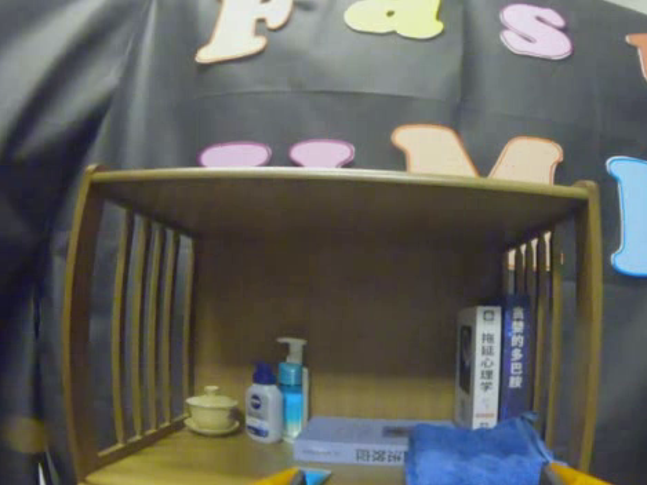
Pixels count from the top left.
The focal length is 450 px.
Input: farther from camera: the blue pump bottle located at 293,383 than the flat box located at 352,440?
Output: yes
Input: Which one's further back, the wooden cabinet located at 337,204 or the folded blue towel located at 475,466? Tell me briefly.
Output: It's the wooden cabinet.
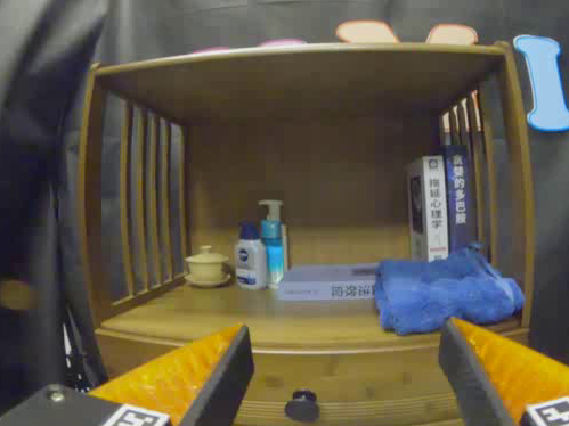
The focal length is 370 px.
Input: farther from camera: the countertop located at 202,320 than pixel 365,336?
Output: yes
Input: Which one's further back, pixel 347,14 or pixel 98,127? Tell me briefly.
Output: It's pixel 347,14.
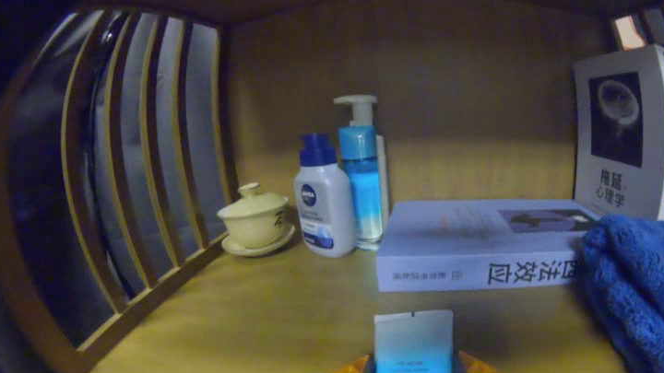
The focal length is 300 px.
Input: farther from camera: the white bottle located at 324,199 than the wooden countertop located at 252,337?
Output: yes
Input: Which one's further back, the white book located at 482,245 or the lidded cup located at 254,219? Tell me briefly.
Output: It's the lidded cup.
